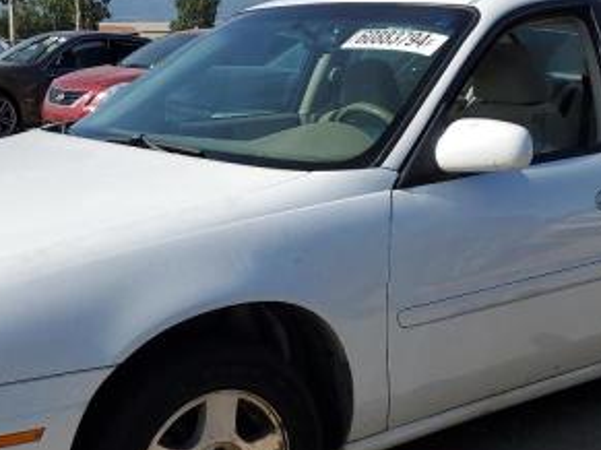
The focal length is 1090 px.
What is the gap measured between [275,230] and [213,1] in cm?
4461

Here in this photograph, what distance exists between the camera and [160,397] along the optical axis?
101 inches

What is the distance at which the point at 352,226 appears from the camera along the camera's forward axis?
2942mm

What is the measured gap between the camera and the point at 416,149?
3151 millimetres

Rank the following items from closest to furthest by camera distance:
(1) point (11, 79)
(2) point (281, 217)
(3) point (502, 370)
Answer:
(2) point (281, 217)
(3) point (502, 370)
(1) point (11, 79)

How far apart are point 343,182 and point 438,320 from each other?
1.62 ft

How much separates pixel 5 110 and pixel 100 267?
12392 millimetres

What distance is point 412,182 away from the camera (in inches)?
122

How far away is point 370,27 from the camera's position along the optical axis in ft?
12.0

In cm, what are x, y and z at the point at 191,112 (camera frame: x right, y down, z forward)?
(-36, -37, 365)

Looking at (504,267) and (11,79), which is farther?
(11,79)

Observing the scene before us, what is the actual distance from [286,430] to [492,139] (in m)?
0.97

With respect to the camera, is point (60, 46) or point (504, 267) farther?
point (60, 46)

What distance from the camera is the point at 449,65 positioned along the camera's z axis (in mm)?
3319

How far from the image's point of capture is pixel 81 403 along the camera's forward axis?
2.44m

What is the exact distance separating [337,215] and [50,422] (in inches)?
37.9

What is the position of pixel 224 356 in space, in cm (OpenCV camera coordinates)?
(-19, 33, 270)

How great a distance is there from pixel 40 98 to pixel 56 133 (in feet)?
35.9

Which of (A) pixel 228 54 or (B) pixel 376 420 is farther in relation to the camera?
(A) pixel 228 54

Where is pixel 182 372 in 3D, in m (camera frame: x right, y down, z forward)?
(-0.28, 0.36, 2.61)

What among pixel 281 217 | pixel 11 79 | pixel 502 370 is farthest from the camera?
pixel 11 79

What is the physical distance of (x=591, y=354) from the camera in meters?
3.70

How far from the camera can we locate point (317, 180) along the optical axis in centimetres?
299
